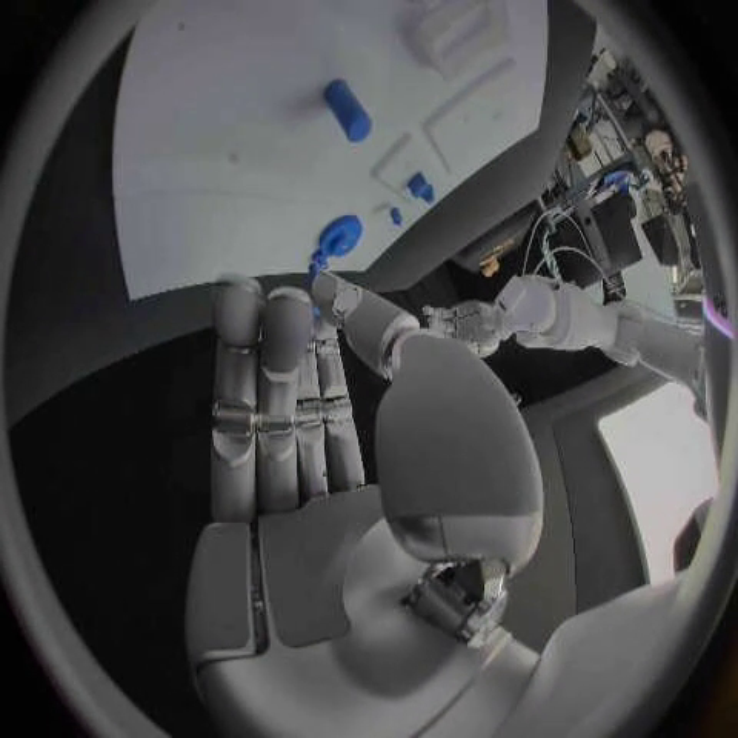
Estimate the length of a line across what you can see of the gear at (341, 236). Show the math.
Actual size ≈ 8.1 cm
Edges: (310, 257), (362, 223)
Size in pixels = √((362 − 310)² + (257 − 223)²) = 62 px
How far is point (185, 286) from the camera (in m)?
0.165
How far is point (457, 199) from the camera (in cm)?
31.7
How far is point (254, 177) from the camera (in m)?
0.121
